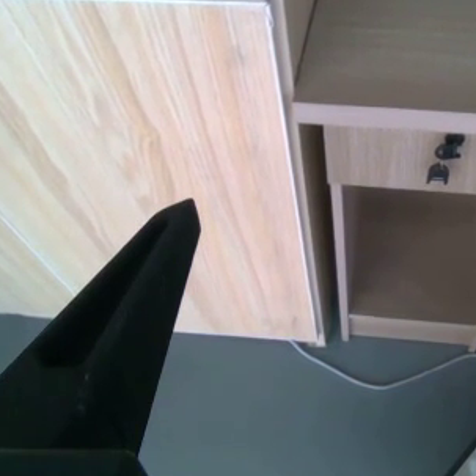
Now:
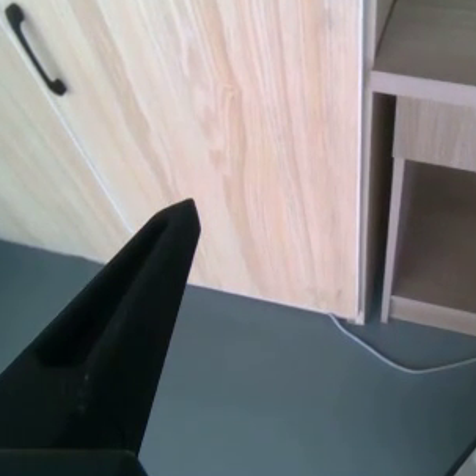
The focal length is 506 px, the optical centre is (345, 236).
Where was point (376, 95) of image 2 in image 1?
[301, 126]
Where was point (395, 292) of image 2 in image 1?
[352, 311]
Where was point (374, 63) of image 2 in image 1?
[294, 94]
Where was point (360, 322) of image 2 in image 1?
[321, 344]
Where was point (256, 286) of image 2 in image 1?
[209, 323]
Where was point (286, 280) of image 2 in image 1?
[239, 314]
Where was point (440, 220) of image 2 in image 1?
[390, 231]
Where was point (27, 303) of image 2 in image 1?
out of view
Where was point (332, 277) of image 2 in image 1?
[284, 305]
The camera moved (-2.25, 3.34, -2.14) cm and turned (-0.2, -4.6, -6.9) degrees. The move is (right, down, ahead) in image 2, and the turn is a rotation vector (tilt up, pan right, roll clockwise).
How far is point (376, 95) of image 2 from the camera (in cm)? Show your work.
Same point in image 1: (301, 126)
Lens distortion: small
Without the rotation = (301, 126) rotated by (0.2, 4.6, 6.9) degrees = (355, 122)
Parallax in y = 122 - 95 = 27 px
Pixels from centre = 122 - 236 = -114 px
Depth = (focal length * move down - pixels from centre * move ahead) / parallax = (506 * 3.34 - (-114) * (-2.14)) / 27 = (1690.04 - 243.96) / 27 = 1446.08 / 27 = 53.6 cm
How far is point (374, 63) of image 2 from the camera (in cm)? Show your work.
Same point in image 1: (294, 94)
Lens distortion: small
Without the rotation = (294, 94) rotated by (0.2, 4.6, 6.9) degrees = (352, 90)
Parallax in y = 90 - 63 = 27 px
Pixels from centre = 90 - 236 = -146 px
Depth = (focal length * move down - pixels from centre * move ahead) / parallax = (506 * 3.34 - (-146) * (-2.14)) / 27 = (1690.04 - 312.44) / 27 = 1377.6 / 27 = 51.0 cm
